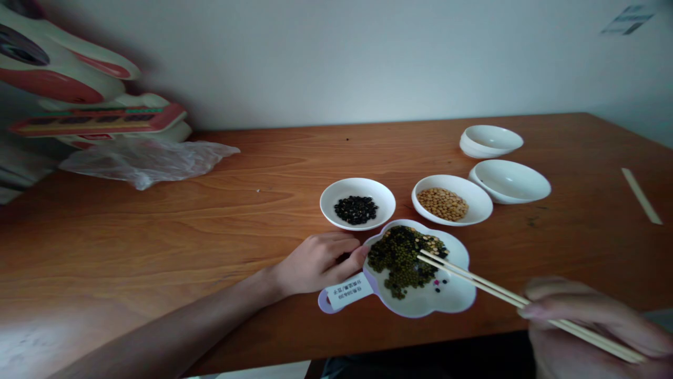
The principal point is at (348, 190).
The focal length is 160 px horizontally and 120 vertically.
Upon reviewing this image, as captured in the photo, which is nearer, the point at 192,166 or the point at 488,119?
the point at 192,166

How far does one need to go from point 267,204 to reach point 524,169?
1.594 feet

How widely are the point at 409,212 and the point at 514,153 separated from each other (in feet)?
1.195

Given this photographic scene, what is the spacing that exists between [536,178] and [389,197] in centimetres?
27.0

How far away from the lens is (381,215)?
0.276 meters

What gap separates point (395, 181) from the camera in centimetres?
34.5

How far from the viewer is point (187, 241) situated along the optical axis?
0.271 m

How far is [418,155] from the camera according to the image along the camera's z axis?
1.327 ft

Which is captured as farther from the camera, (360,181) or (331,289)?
(360,181)

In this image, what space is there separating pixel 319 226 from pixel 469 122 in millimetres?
599

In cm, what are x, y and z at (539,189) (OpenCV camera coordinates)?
(32.2, -0.2, 27.5)

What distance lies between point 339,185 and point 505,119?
2.111ft

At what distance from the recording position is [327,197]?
0.890 feet

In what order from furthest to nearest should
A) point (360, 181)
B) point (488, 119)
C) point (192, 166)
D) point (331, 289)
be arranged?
point (488, 119) > point (192, 166) > point (360, 181) > point (331, 289)

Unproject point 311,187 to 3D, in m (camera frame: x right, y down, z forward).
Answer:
(-0.079, -0.007, 0.338)

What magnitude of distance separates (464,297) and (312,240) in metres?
0.207

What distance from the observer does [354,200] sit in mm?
302

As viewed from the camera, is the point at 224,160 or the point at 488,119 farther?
the point at 488,119

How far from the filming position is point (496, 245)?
0.261 metres

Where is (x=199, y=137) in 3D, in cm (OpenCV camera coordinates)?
(-40.7, -19.0, 44.3)

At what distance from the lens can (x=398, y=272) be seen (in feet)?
0.757

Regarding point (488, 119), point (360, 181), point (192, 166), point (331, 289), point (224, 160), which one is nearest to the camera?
point (331, 289)

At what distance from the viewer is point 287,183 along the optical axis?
1.137ft
